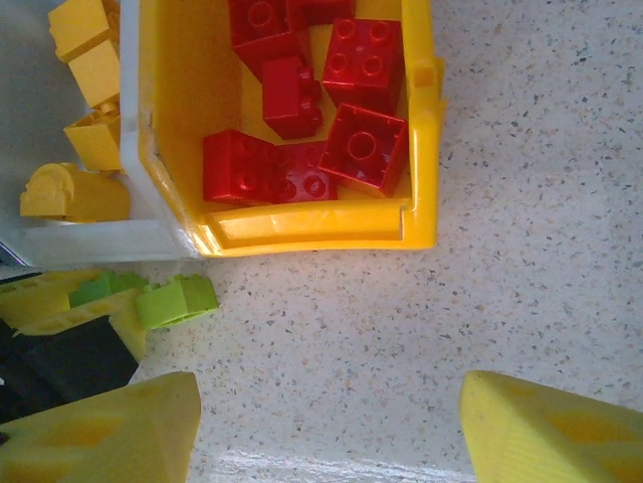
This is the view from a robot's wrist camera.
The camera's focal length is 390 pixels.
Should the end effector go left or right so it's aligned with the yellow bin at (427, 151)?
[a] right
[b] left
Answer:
a
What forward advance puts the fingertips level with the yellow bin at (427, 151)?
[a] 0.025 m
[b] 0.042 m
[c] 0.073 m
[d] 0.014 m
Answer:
c
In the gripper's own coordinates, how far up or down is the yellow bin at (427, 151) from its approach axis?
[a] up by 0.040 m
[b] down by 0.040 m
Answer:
a
